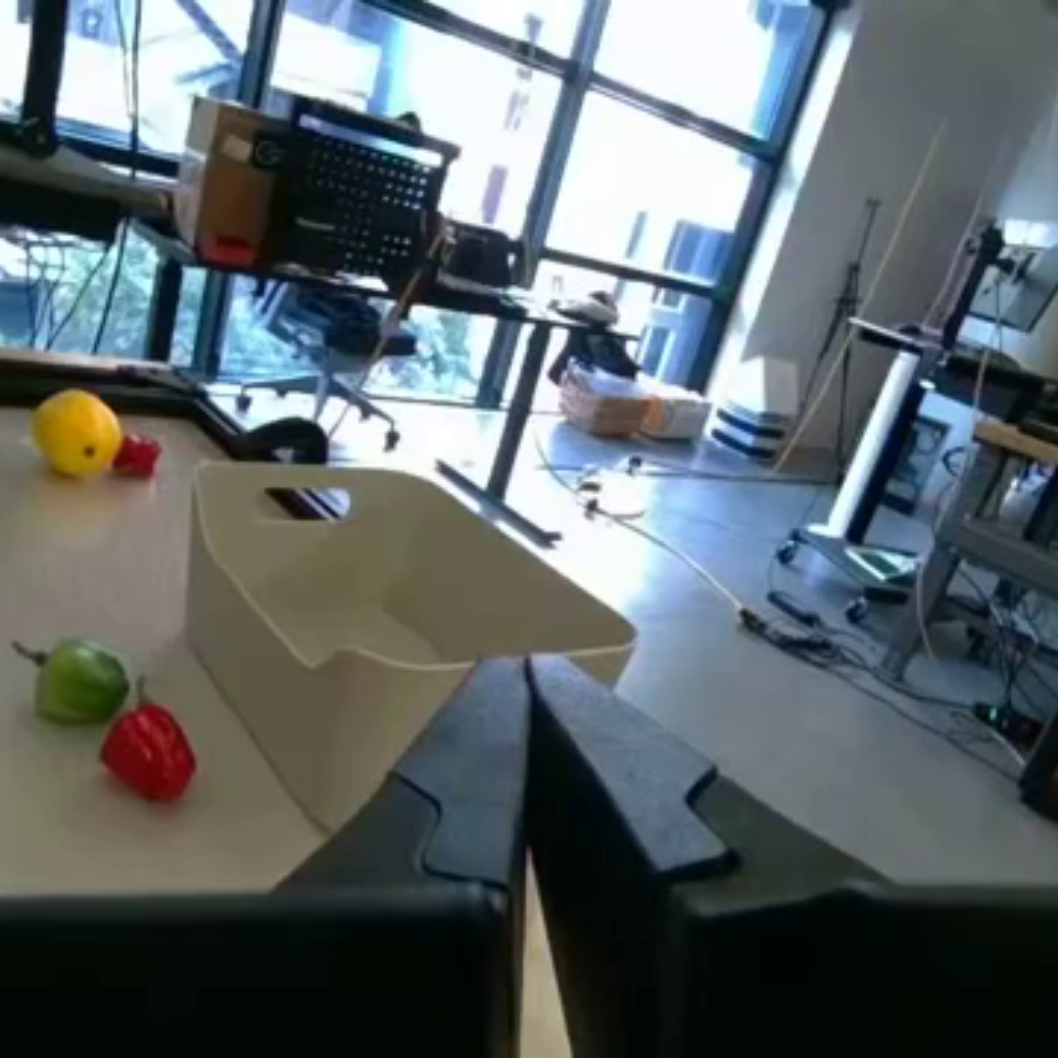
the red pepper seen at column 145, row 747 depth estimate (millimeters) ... 344
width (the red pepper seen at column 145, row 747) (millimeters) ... 35
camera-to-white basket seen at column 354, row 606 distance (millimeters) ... 529
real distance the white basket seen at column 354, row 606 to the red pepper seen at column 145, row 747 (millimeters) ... 197
